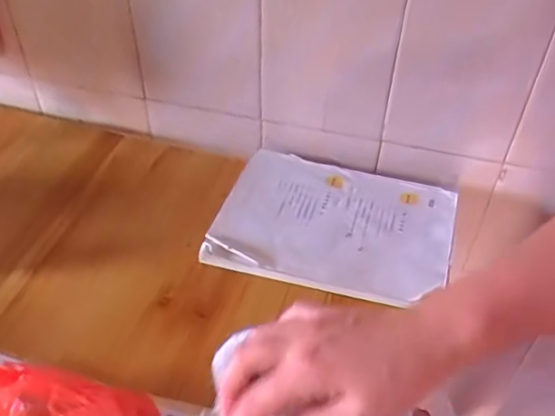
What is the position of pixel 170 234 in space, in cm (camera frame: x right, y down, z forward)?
(-11.7, 2.9, 64.0)

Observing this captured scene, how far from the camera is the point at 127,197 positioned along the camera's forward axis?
2.220 ft

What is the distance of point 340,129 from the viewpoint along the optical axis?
0.69 metres

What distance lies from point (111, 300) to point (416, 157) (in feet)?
1.26

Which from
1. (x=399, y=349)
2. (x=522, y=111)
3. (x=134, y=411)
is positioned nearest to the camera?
(x=399, y=349)

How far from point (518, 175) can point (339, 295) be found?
27.8 cm

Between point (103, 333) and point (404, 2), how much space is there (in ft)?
1.45

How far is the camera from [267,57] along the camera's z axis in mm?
674

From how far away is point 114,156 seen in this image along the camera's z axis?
70.9 centimetres

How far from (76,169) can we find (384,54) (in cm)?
38.0

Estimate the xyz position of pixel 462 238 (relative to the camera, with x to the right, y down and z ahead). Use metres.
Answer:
(0.253, 0.042, 0.748)

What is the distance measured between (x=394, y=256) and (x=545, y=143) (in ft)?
0.74

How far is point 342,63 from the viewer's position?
0.64m

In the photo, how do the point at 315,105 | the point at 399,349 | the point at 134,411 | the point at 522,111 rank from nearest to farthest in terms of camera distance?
1. the point at 399,349
2. the point at 134,411
3. the point at 522,111
4. the point at 315,105

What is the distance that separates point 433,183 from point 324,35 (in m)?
0.22

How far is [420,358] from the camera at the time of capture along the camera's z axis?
0.29 meters

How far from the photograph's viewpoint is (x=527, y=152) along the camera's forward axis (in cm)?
64.5

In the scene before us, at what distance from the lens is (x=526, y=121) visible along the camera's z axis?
62.3 cm

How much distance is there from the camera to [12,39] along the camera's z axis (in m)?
0.74

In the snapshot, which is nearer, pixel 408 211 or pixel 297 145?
pixel 408 211

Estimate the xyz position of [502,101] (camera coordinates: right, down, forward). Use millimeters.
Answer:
(255, -122, 623)

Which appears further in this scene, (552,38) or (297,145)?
(297,145)
